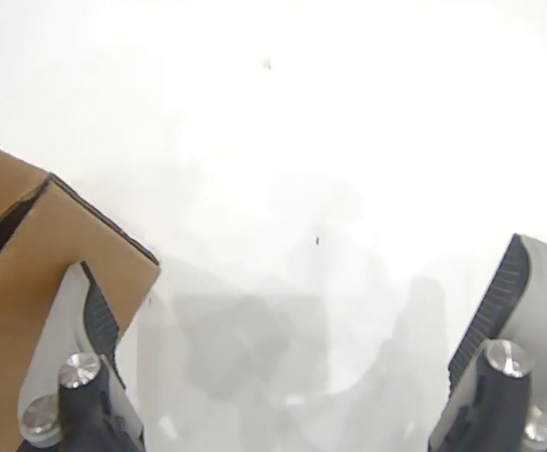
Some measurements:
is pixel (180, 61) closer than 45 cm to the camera yes
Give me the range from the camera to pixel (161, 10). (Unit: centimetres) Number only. 23.7
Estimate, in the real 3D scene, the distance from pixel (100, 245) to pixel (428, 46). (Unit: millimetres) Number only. 199
